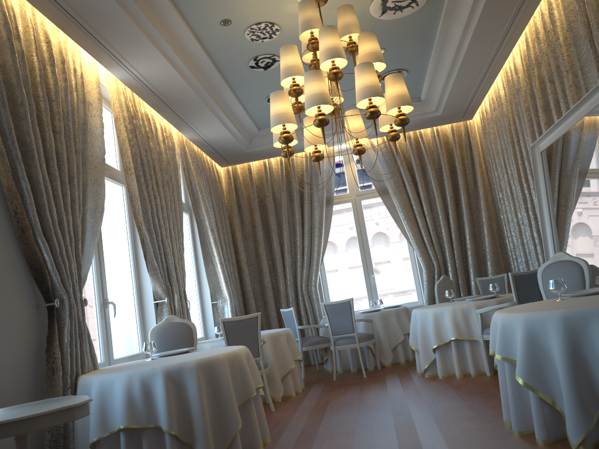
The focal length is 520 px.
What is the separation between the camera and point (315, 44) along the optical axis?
4995 millimetres

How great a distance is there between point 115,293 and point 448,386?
165 inches

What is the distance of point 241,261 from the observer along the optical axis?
10015mm

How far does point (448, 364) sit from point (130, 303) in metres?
4.03

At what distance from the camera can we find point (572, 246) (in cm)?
566

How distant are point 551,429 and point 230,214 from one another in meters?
7.66

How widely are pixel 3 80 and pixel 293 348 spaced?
14.9 ft

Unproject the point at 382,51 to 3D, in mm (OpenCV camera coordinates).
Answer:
(1131, -2354, 7039)

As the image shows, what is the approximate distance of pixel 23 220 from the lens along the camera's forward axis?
4078 mm

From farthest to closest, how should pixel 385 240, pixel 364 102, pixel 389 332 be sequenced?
pixel 385 240, pixel 389 332, pixel 364 102

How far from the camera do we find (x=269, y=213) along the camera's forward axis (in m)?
10.1

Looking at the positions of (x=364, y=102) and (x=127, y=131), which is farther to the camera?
(x=127, y=131)

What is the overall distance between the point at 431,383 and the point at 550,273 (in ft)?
6.37

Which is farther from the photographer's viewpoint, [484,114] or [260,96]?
[484,114]

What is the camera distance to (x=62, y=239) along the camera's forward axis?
14.6 ft

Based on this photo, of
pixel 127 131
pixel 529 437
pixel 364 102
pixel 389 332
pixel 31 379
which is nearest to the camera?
pixel 529 437

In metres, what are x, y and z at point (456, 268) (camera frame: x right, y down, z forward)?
(2.87, 0.80, 9.47)

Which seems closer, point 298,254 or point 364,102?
point 364,102

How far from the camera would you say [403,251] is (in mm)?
16479

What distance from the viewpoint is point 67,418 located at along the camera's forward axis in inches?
115

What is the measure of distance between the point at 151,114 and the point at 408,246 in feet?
17.8

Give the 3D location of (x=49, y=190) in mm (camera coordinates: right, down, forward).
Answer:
(-2102, -283, 4360)

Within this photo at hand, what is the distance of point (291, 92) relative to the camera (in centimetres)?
494
